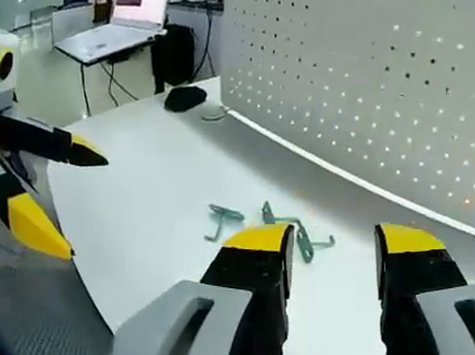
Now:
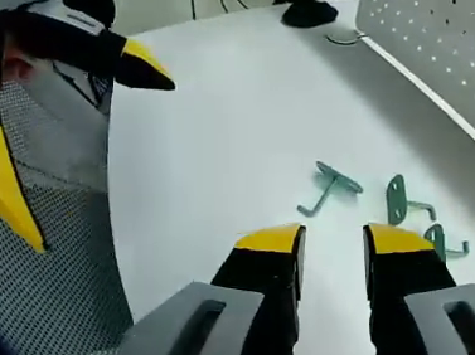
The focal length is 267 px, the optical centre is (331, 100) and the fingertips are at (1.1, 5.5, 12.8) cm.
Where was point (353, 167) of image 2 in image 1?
[235, 203]
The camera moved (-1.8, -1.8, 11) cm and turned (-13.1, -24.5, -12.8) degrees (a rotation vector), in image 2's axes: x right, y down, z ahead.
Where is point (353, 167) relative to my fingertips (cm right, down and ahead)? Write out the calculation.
Match in image 1: (235, 203)
Lens distortion: too large to triangulate
Depth ≈ 23.4 cm
Right of the camera = (x - centre x) · depth / focal length = (353 - 331) · 23.4 / 267 = 1.9 cm
Down from the camera = (y - centre y) · depth / focal length = (167 - 100) · 23.4 / 267 = 5.9 cm
From the fingertips = (right, down, depth) - fingertips = (1.9, 5.9, 23.4) - (1.1, 5.5, 12.8) = (0.8, 0.4, 10.6) cm
Would closing now pinch that exact spot? no
